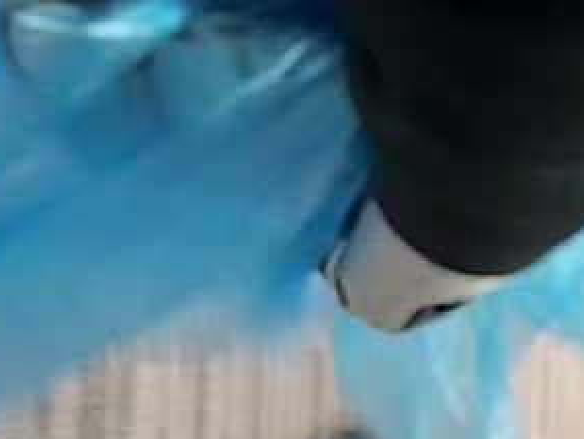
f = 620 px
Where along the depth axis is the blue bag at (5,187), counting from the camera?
about 96 mm

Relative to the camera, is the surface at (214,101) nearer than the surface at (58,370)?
yes

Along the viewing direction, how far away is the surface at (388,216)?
about 84 mm

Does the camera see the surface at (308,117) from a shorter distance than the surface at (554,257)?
yes

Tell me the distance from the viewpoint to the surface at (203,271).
about 106 mm

